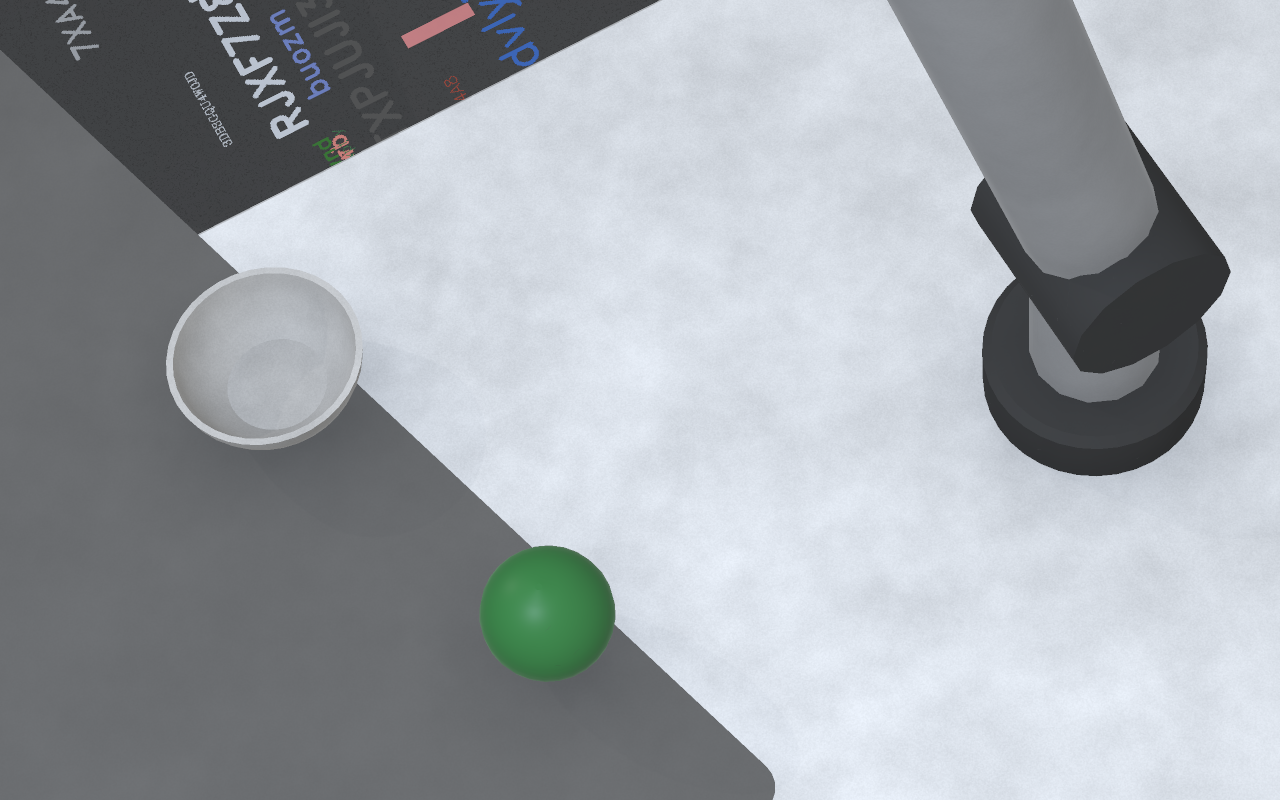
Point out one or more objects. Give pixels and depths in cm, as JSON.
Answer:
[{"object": "ball", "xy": [547, 613], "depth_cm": 135.6}]

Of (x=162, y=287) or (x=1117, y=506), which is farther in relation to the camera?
(x=162, y=287)

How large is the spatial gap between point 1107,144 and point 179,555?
0.470m

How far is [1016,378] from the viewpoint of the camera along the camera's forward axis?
140.3 cm

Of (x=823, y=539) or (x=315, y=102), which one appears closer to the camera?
(x=823, y=539)

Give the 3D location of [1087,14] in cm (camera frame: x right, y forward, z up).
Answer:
(20.5, 152.0, 17.7)

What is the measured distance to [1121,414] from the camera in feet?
4.563

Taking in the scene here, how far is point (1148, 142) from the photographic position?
148.7 centimetres

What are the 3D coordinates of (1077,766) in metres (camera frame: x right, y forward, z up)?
(0.180, 1.361, -0.150)

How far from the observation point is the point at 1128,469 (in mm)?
1411

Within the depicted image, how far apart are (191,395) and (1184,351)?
43.1cm

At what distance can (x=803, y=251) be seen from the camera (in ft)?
4.857

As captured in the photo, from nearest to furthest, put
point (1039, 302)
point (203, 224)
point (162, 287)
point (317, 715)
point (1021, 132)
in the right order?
point (1021, 132)
point (1039, 302)
point (317, 715)
point (162, 287)
point (203, 224)

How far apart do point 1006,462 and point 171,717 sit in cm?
37.3

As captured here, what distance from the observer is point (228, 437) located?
1431mm

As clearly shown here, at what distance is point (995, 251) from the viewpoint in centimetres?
147.1

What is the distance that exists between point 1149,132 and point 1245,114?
0.143ft

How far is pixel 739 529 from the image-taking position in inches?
56.05
